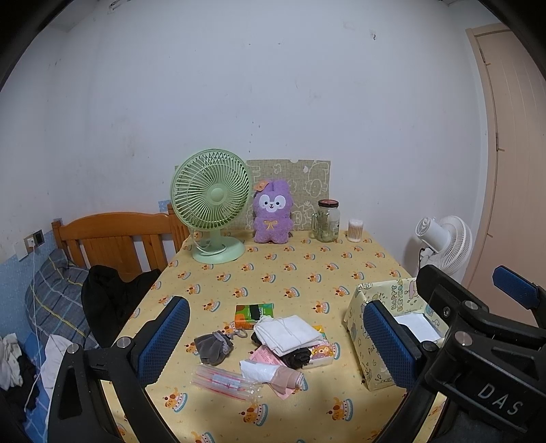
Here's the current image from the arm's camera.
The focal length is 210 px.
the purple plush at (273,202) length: 22.2 cm
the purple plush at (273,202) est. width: 12.3 cm
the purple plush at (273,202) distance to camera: 71.4 cm
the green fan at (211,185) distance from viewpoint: 48.7 cm
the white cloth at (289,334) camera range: 28.3 cm
